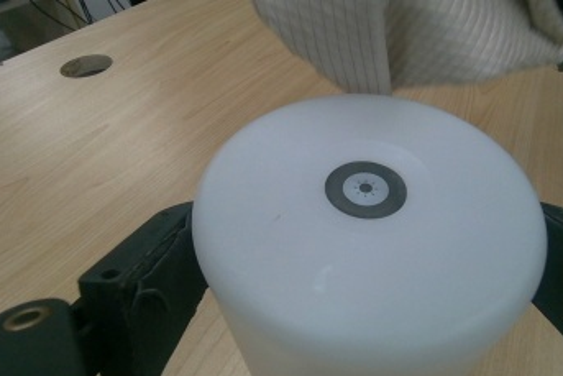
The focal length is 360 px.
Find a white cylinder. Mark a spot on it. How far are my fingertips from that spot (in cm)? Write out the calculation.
Where the fingertips would meet: pixel (354, 217), depth: about 11.2 cm
White cylinder: pixel (371, 232), depth: about 6.2 cm
Forward = object depth - fingertip depth = 6.2 - 11.2 = -5.0 cm
Right of the fingertips: about -0.2 cm
Down from the fingertips: about 0.0 cm
Straight-line distance = sqrt(forward^2 + right^2 + down^2) = sqrt((-5.0)^2 + (-0.2)^2 + 0.0^2) = 5.0 cm
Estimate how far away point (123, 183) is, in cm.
24.8
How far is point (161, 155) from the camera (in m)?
0.268
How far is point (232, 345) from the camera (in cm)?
17.4
